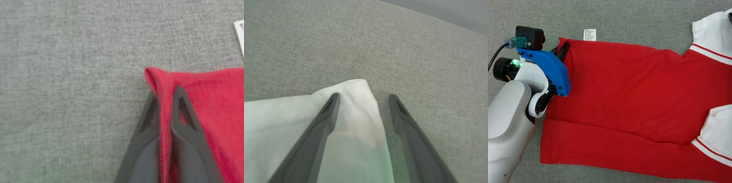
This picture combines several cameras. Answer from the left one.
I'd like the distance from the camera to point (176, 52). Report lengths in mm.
Approximately 100 mm.

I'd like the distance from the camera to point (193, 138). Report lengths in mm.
Approximately 73 mm.

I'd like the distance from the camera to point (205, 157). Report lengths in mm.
Approximately 67 mm.

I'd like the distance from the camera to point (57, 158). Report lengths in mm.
Approximately 92 mm.

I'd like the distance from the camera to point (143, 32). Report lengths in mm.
Approximately 104 mm.

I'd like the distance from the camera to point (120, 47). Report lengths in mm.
Approximately 103 mm.

